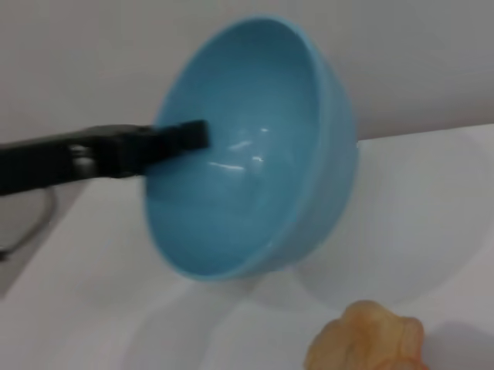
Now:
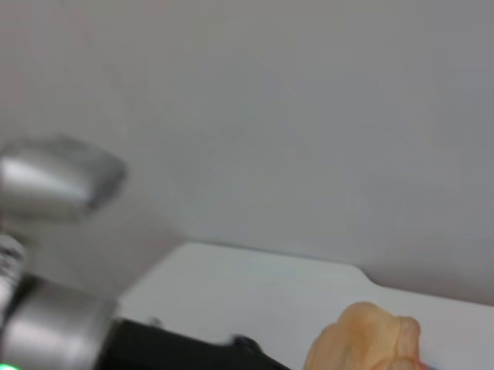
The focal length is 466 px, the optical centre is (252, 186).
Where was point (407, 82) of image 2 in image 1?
out of view
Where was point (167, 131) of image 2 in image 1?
[46, 24]
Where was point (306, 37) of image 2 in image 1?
out of view
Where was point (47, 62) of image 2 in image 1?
out of view
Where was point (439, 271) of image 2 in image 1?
[367, 114]
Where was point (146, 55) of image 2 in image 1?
out of view
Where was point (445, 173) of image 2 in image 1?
out of view
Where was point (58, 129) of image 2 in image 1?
out of view
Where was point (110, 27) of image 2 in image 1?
out of view
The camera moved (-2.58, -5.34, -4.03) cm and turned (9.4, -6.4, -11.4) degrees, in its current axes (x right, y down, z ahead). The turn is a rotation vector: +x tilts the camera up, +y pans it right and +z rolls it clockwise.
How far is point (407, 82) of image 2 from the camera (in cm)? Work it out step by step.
Same point in image 1: out of view, so can't triangulate
Estimated depth ≈ 34.9 cm
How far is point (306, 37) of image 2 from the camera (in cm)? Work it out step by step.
Same point in image 1: out of view, so can't triangulate
Estimated depth ≈ 37.9 cm
